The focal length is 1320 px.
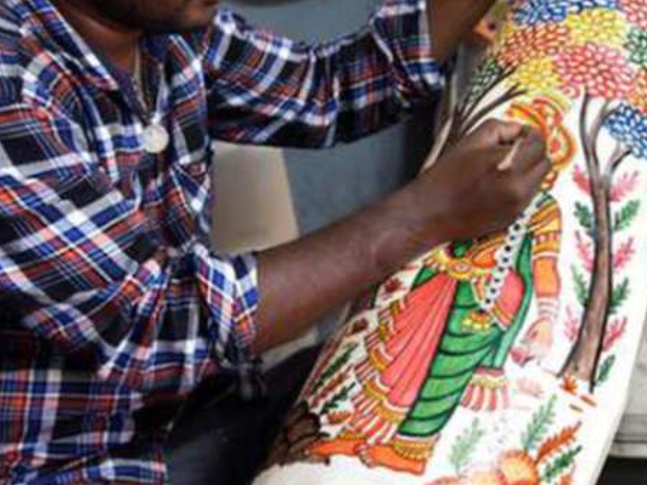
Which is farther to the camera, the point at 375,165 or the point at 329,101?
the point at 375,165

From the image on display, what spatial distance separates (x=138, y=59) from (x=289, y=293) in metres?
0.33

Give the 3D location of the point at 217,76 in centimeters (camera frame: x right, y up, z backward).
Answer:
(-12, 18, -147)

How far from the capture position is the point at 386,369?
1.12 metres

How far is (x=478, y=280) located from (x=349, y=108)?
1.52 ft

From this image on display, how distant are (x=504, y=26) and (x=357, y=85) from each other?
0.21 meters

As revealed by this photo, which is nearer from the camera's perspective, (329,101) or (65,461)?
(65,461)

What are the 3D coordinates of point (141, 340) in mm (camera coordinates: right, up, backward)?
(-151, -82, -1113)

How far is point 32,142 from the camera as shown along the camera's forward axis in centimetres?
108

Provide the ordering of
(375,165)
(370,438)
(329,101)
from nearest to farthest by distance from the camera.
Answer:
(370,438)
(329,101)
(375,165)

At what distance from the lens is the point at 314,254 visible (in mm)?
1146

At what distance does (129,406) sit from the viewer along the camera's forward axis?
1.27 m

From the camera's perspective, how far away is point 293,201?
89.6 inches

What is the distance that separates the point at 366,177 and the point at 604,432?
4.66ft

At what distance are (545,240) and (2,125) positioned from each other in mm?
470

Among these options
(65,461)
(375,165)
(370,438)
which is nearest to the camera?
(370,438)

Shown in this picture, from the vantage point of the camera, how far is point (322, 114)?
5.06ft

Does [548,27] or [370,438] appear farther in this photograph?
[548,27]

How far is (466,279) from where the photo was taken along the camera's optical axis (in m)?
1.15

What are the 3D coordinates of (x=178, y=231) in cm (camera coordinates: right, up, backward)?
(-15, 1, -134)

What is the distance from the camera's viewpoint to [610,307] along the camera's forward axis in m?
1.16

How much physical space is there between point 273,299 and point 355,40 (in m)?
0.51

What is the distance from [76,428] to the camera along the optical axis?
126 centimetres
